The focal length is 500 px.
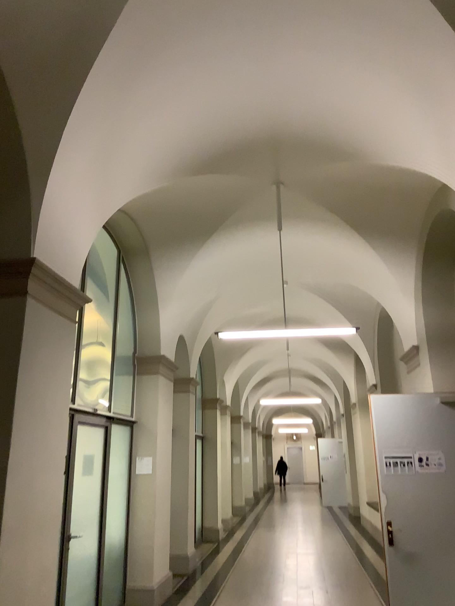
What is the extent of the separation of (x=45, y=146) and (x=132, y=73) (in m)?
0.84

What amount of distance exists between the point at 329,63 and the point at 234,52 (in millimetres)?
737

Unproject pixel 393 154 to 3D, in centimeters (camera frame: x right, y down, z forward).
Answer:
(149, -128, 451)

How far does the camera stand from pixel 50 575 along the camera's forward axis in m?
3.46

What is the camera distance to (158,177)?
497cm

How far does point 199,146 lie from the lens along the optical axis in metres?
4.82

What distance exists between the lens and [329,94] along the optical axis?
421cm

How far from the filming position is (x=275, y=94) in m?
4.33

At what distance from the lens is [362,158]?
16.0ft

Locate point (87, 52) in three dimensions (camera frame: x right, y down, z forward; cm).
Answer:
(-92, -163, 336)

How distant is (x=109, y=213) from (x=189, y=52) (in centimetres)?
162

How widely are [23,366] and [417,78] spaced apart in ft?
11.2

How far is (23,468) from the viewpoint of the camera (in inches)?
132

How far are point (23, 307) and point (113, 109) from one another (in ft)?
5.37

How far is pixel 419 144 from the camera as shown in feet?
13.7

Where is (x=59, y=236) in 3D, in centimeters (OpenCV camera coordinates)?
(-128, -46, 387)

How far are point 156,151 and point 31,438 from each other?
2.61 m

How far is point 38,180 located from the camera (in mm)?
3562
